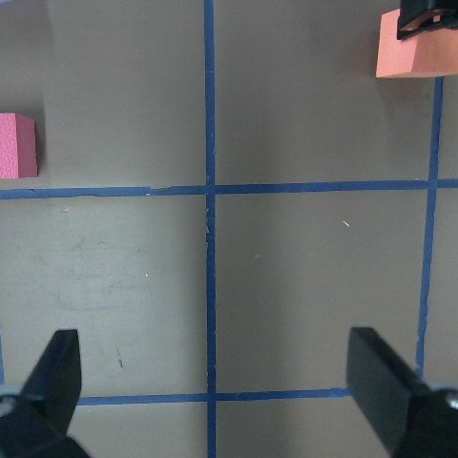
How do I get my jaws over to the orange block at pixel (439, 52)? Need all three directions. right 0.214m; up 0.142m; forward 0.281m
